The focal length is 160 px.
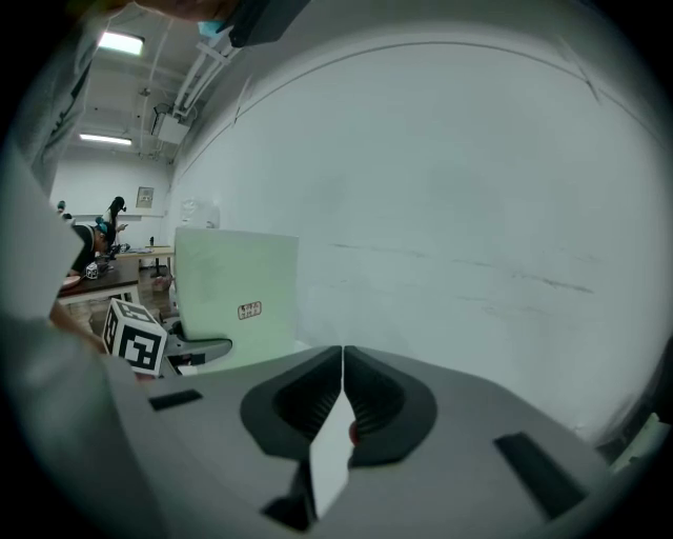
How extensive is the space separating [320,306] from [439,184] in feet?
2.047

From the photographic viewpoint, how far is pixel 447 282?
0.430 meters

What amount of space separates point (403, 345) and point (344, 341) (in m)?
0.233

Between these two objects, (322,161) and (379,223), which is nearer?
(379,223)

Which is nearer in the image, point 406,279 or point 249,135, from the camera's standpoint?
point 406,279

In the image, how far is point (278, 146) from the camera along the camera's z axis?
2.318ft

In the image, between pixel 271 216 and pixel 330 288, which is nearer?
pixel 330 288

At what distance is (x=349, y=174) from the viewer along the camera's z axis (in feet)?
1.783

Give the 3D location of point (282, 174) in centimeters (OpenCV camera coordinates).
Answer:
(-28.1, -46.5, 70.1)

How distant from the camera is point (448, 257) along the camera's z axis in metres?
0.423

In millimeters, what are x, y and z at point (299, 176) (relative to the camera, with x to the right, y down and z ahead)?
(-179, -414, 652)

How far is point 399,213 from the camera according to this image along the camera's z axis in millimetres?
480

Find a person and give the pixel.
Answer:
(106,226)

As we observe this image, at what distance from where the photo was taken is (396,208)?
481 millimetres

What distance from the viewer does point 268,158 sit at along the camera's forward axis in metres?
0.745

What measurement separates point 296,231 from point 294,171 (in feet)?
0.949

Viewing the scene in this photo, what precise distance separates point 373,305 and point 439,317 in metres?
0.221

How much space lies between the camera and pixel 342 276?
0.595 m
